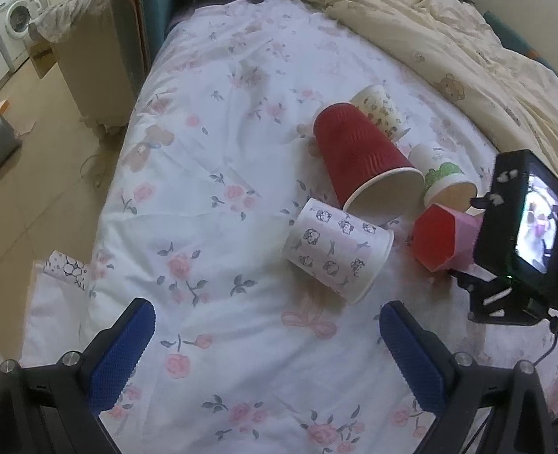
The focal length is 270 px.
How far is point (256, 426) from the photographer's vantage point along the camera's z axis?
0.17 metres

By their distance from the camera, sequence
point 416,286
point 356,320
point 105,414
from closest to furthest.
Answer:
point 105,414 → point 356,320 → point 416,286

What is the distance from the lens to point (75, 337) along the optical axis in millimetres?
416

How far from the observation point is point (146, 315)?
0.10m

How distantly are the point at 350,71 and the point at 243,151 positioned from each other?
28.2cm

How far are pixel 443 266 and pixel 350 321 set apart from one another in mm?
108

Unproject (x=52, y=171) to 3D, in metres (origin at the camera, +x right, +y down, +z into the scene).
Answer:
(-0.895, -0.219, 0.754)

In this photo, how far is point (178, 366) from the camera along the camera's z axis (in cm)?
17.3

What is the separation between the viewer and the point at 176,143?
25.1 cm

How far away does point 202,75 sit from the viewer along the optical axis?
1.041 feet

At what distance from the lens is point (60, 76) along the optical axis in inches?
39.18

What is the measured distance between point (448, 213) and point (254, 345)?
0.21 meters

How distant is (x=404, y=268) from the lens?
25.3 cm

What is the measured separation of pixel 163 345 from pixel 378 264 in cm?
17.3

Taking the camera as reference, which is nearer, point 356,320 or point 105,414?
point 105,414

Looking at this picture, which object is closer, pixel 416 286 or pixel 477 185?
pixel 416 286

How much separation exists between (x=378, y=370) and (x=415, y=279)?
0.10m

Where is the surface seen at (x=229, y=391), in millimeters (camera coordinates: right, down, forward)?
(-36, 122, 168)

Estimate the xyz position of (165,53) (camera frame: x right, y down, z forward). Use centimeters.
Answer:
(-18.0, -28.2, 33.5)

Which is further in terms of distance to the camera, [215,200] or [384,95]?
[384,95]

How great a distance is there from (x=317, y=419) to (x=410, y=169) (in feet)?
0.72

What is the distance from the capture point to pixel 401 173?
0.657 ft

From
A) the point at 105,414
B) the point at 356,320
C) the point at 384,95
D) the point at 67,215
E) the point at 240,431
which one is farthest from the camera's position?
the point at 67,215
